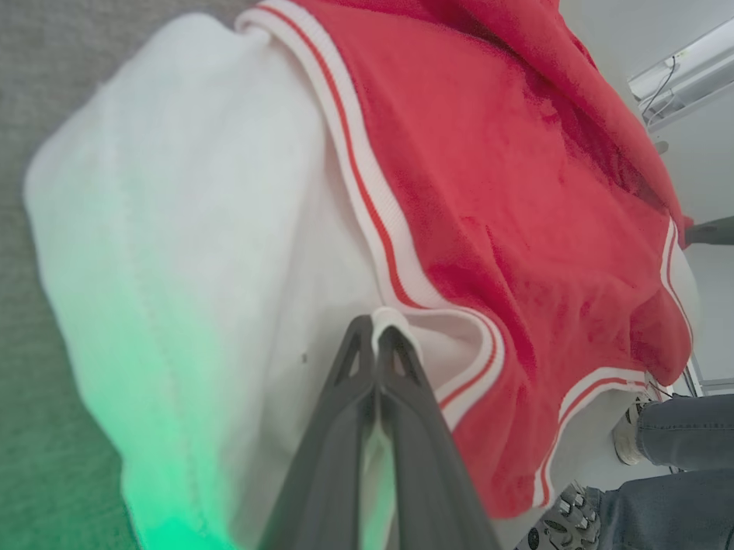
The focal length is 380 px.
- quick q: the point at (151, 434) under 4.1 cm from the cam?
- No
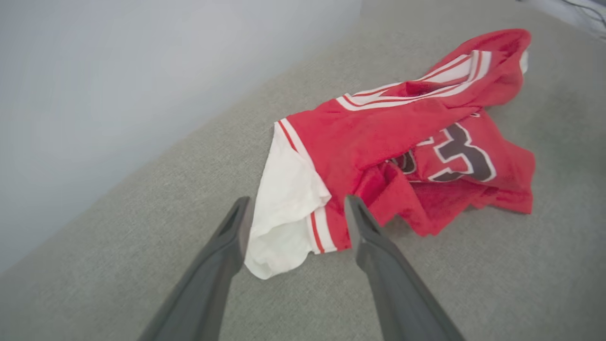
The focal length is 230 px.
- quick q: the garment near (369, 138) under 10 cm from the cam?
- No
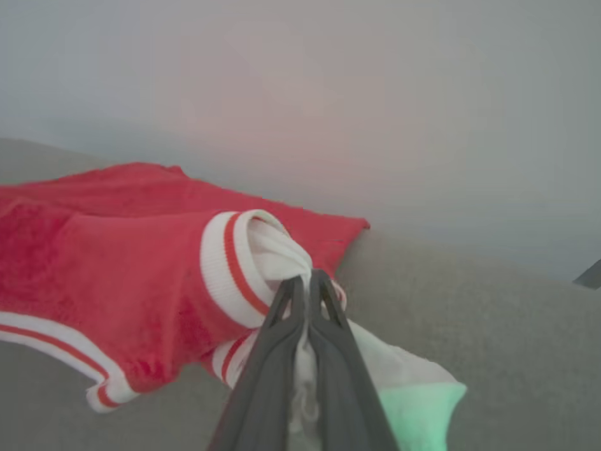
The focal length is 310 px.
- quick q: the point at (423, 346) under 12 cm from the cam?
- No
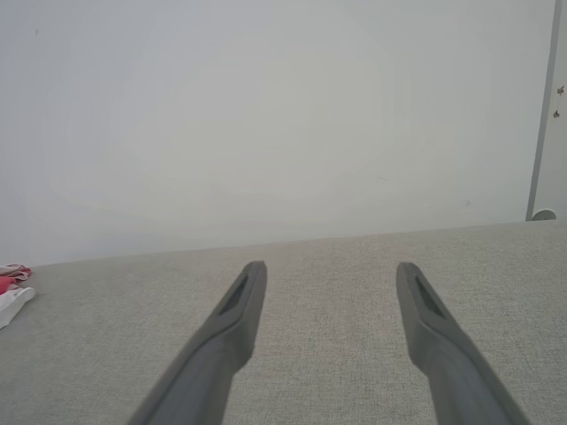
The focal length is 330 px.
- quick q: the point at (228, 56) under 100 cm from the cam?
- Yes
